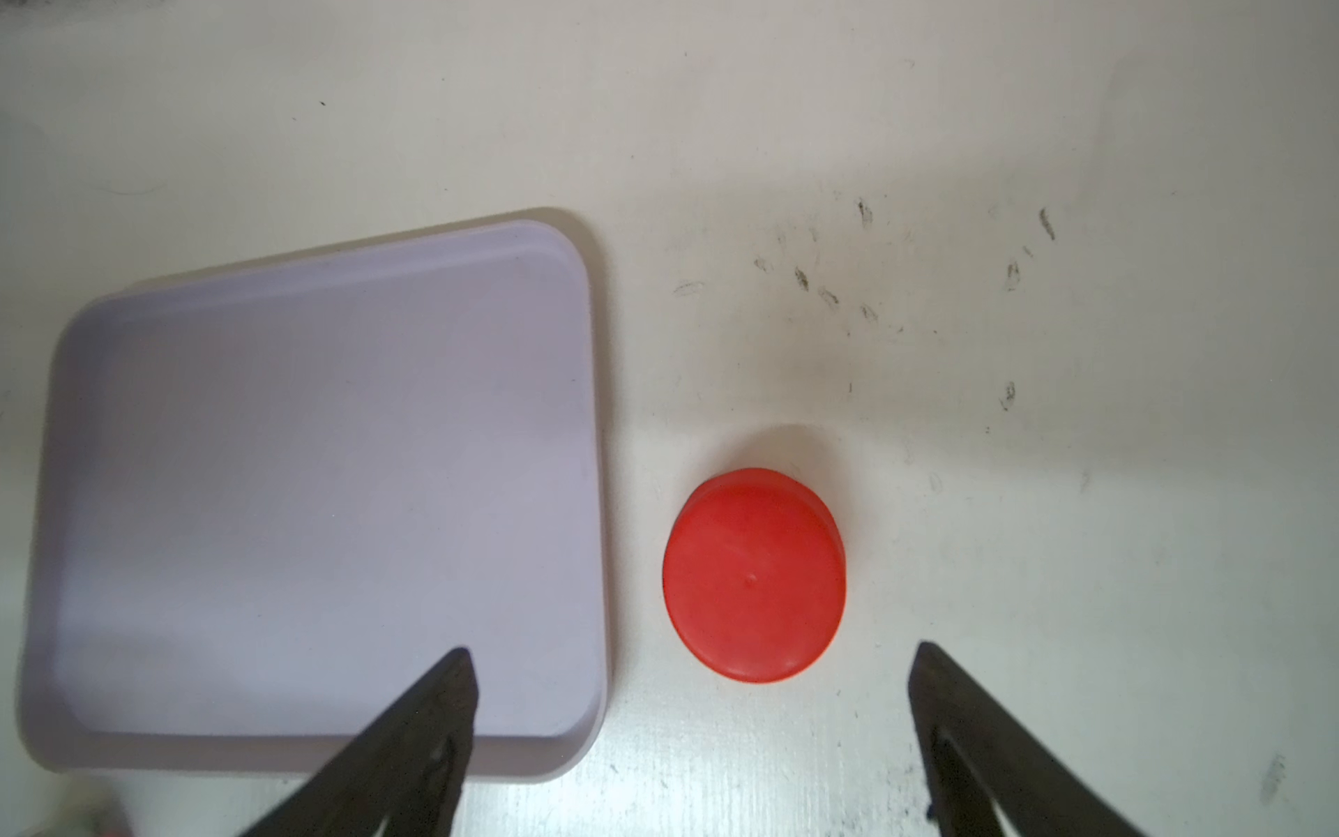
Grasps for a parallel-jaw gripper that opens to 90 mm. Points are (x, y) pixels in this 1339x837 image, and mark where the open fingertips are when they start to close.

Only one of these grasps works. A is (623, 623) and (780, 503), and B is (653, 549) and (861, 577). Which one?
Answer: B

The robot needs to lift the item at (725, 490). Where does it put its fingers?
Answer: [[647, 552], [868, 583]]

